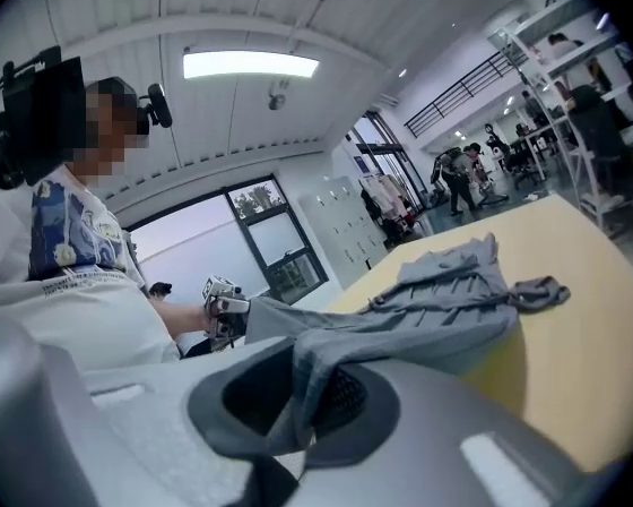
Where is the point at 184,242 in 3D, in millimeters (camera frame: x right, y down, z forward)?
(-1946, -168, 2113)

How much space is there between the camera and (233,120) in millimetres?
1691

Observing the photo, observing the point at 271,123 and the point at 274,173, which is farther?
the point at 274,173

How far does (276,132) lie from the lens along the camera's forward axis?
93.76 inches

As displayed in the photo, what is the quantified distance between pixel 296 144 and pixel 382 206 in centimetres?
207.6

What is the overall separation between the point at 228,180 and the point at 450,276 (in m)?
3.00

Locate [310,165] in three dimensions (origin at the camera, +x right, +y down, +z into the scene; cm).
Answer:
(-10.0, -171.0, 312.7)

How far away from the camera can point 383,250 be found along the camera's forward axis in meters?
2.88

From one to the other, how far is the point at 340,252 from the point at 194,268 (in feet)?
7.07

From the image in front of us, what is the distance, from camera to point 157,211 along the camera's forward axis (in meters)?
1.94

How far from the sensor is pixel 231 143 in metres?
2.05

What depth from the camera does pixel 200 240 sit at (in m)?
2.23

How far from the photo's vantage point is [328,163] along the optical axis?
11.044 ft

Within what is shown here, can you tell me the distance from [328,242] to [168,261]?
240.8 cm

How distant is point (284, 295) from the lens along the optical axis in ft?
8.74

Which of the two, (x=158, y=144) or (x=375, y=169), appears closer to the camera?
(x=158, y=144)

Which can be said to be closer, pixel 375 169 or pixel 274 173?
pixel 274 173

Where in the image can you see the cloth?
(444,306)
